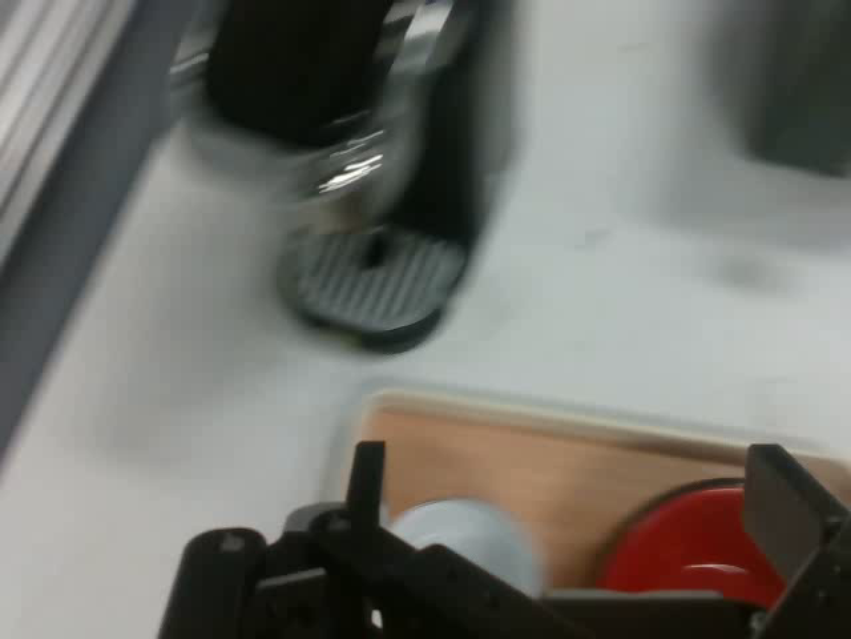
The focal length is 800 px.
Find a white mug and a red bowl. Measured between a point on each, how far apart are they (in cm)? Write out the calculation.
White mug: pixel (459, 538), depth ≈ 45.4 cm
Red bowl: pixel (692, 553), depth ≈ 45.0 cm
Gap in the image plane ≈ 12.9 cm
Depth gap = 45.4 - 45.0 = 0.4 cm
Straight-line distance = √(gap in the image plane² + depth gap²) = √(12.9² + 0.4²) = 12.9 cm
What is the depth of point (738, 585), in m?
0.443
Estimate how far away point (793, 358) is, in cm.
50.3
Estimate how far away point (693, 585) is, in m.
0.443
